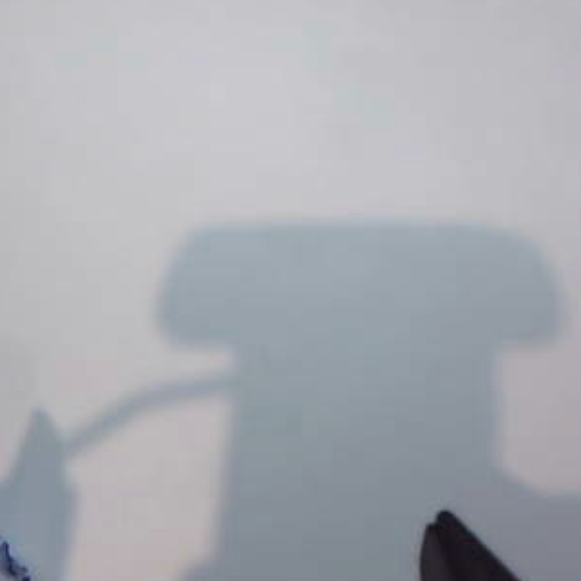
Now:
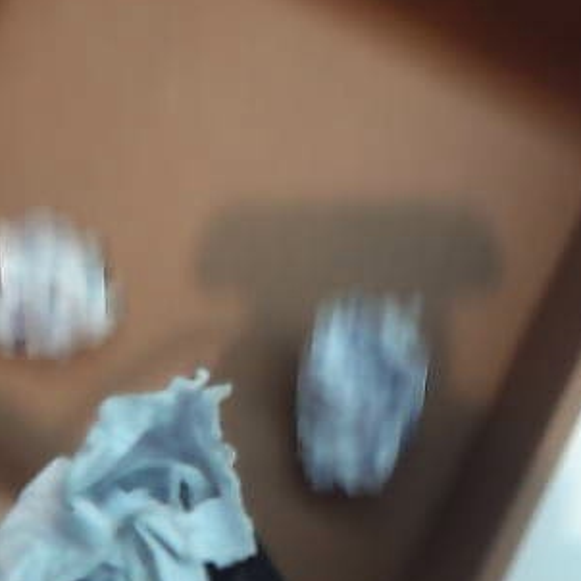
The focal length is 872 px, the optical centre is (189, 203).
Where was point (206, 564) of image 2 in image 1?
moved
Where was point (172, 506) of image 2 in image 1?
moved
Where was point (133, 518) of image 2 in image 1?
moved
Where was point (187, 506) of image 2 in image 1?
moved
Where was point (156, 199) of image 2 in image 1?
out of view
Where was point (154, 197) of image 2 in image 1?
out of view
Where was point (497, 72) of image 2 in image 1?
out of view
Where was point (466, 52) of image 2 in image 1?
out of view
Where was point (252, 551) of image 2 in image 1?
on the gripper
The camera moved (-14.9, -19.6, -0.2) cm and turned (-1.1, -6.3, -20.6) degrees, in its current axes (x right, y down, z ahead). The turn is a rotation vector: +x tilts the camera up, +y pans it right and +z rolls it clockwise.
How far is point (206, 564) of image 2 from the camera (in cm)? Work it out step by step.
Same point in image 1: it moved, so can't triangulate
Estimated depth ≈ 9.1 cm
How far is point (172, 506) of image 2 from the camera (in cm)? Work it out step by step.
Same point in image 1: it moved, so can't triangulate
Estimated depth ≈ 9.2 cm
